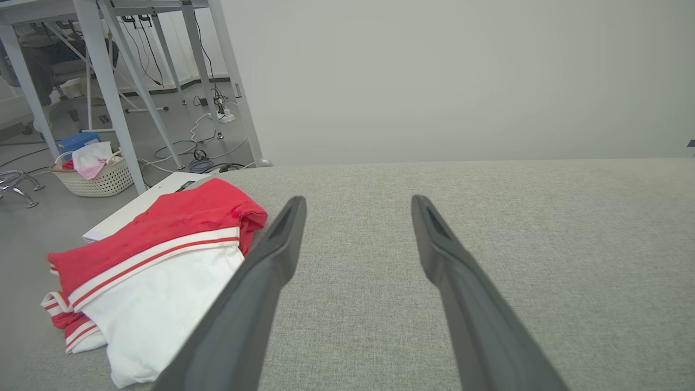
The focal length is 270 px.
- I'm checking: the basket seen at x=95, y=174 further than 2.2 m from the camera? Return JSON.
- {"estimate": false}
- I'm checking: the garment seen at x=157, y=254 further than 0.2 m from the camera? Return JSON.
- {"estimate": true}
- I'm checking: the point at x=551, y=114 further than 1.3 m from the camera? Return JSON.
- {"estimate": false}
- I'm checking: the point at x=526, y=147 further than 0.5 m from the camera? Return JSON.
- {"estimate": true}
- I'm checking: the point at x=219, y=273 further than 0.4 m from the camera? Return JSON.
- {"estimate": false}
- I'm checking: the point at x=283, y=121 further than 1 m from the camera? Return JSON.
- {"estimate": false}
